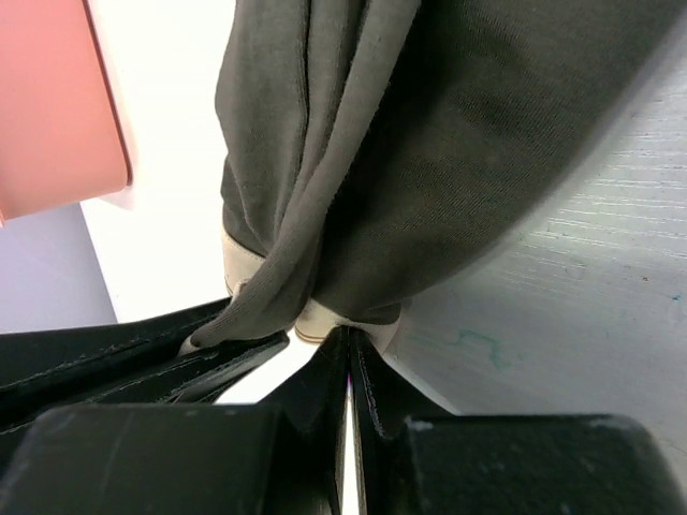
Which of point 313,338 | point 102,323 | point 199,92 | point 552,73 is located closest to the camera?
point 552,73

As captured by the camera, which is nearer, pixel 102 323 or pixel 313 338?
pixel 313 338

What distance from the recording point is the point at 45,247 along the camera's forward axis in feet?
1.665

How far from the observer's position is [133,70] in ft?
0.800

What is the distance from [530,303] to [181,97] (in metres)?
0.192

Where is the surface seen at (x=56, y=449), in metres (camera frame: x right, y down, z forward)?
(-0.025, 0.016, 0.035)

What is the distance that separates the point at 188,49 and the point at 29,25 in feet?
0.417

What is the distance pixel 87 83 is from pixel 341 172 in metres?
0.264

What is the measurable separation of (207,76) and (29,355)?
0.138 m

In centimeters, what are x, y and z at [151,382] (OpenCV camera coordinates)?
(-5.2, 3.0, 10.8)

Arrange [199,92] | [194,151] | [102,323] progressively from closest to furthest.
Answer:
[199,92]
[194,151]
[102,323]

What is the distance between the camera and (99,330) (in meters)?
0.108

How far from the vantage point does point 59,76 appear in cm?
25.6

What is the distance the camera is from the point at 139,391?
0.347 ft

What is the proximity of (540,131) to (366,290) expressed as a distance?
0.206ft

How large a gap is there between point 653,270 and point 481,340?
4.9cm

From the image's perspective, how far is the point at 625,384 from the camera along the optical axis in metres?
0.094

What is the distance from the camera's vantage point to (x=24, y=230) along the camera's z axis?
0.489 meters

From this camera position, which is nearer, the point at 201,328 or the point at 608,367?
the point at 608,367

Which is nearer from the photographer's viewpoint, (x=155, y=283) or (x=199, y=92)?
(x=199, y=92)

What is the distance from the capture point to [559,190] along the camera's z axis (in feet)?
0.300

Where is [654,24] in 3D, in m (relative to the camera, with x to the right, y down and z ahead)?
(0.051, -0.040, 0.070)

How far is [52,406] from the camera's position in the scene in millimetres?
97
